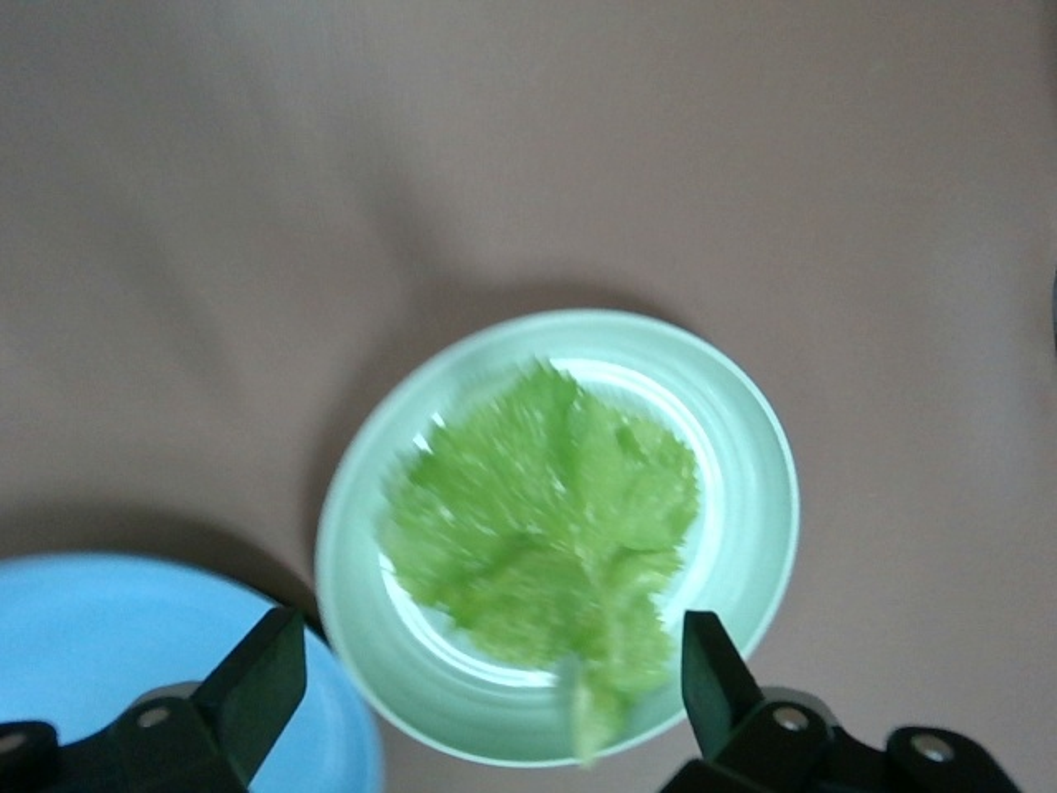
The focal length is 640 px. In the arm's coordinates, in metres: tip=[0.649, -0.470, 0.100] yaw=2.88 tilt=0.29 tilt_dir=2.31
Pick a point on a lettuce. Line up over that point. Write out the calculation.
Lettuce: at (545, 514)
Spot straight below the gripper: (450, 508)
Gap right in the image ≈ 0.038 m
Gap up in the image ≈ -0.005 m
Image right, in the arm's axes = (cos(yaw), sin(yaw)) = (cos(2.88), sin(2.88)) = (-0.966, 0.259)
Image up, in the arm's axes = (-sin(yaw), cos(yaw)) = (-0.259, -0.966)
Move = gap right × image right + gap up × image up = 0.038 × (-0.966, 0.259) + (-0.005) × (-0.259, -0.966) = (-0.035, 0.015) m
Goal = tip + move = (0.649, -0.470) + (-0.035, 0.015) = (0.614, -0.455) m
Distance to move = √((-0.035)² + 0.015²) = 0.038 m
Lined up to begin with (within 0.02 m)? 0.038 ≥ 0.02, so no
